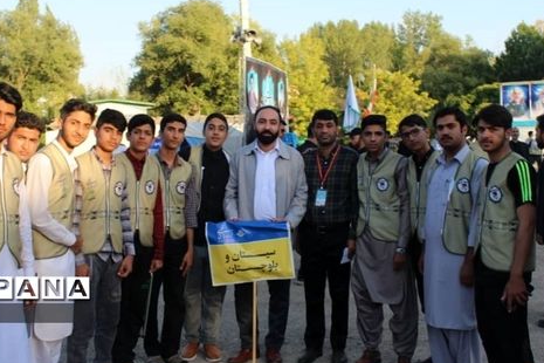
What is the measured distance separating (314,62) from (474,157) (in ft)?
136

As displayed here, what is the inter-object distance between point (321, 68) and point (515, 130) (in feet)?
110

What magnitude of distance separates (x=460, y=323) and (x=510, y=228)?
941mm

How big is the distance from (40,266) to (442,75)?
50396mm

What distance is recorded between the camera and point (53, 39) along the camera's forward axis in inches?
1628

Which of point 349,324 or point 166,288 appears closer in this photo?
point 166,288

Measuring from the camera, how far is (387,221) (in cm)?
520

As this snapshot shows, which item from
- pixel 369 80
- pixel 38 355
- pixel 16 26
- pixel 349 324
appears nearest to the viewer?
pixel 38 355

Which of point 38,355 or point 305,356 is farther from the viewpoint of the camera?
point 305,356

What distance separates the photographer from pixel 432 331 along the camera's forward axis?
4809 mm

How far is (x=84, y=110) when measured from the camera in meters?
4.51

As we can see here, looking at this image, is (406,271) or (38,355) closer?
(38,355)

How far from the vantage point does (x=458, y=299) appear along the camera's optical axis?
4532 mm

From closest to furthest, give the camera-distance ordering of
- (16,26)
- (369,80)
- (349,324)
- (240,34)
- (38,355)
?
(38,355)
(349,324)
(240,34)
(16,26)
(369,80)

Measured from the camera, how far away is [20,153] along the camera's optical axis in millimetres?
4872

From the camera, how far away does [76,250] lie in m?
4.49

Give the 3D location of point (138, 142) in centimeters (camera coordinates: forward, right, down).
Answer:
(505, -111, -33)

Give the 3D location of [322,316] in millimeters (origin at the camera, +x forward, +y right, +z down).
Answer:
(5519, 453, 1214)

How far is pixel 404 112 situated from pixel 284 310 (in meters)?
40.2

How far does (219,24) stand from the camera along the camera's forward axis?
40340 mm

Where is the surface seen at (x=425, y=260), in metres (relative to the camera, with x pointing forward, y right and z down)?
(4.79, 1.20, 0.62)

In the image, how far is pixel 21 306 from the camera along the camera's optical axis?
388 cm

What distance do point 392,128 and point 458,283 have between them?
131 feet
